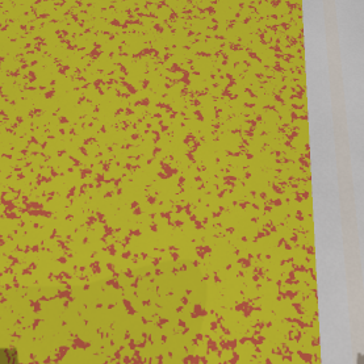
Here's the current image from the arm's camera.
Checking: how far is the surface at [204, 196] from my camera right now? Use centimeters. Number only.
16.2
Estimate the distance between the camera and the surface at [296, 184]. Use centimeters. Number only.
16.7
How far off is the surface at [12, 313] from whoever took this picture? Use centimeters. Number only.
13.9
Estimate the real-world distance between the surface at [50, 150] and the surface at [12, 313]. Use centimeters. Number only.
4.7
